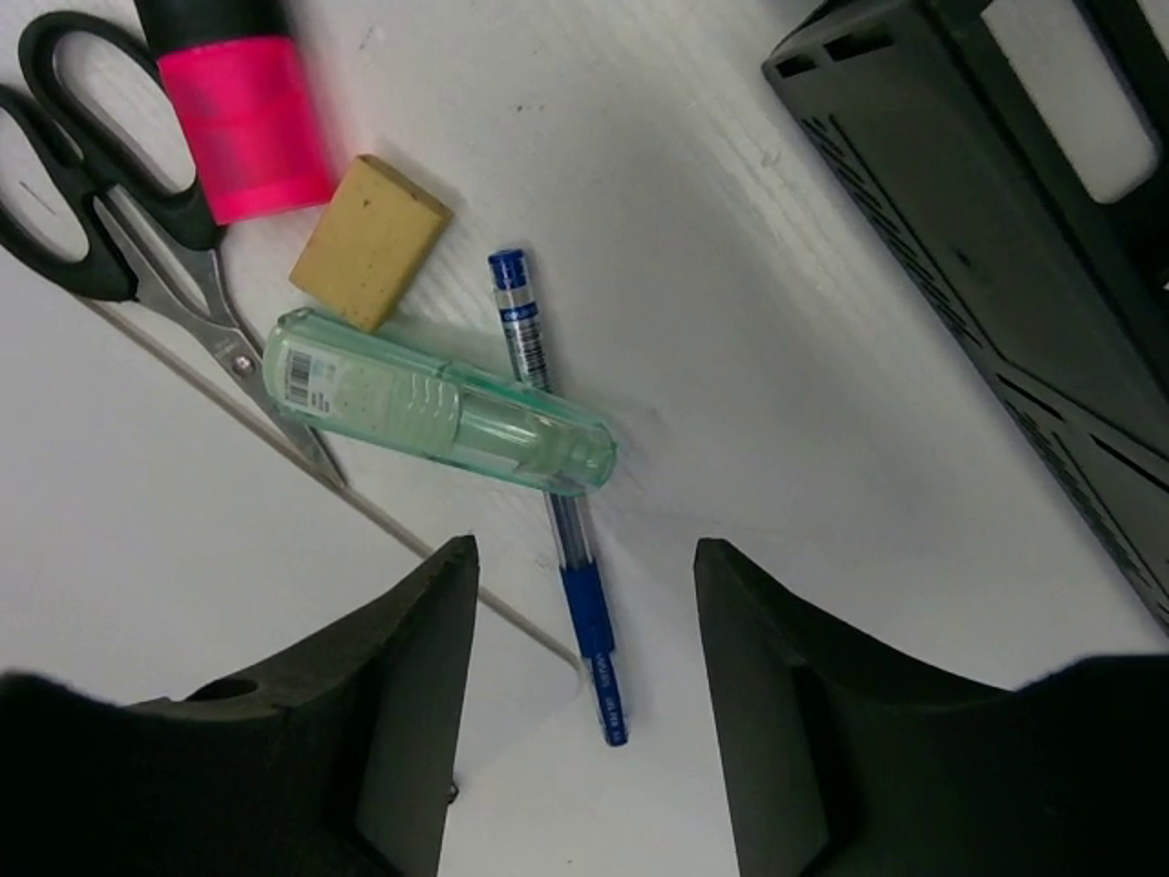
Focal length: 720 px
Q1. Please work out how wide the tan eraser near 373,242 is. Answer in cm. Digits only.
A1. 2.3

Q2. What's the distance to the blue pen near 581,591 from the camera position in cm? Digits only.
A2. 19.4

Q3. How long is the tan eraser near 373,242 please in cm? Digits only.
A3. 3.4

Q4. Give me the depth of the pink highlighter near 229,81. Answer in cm. Digits only.
A4. 13.9

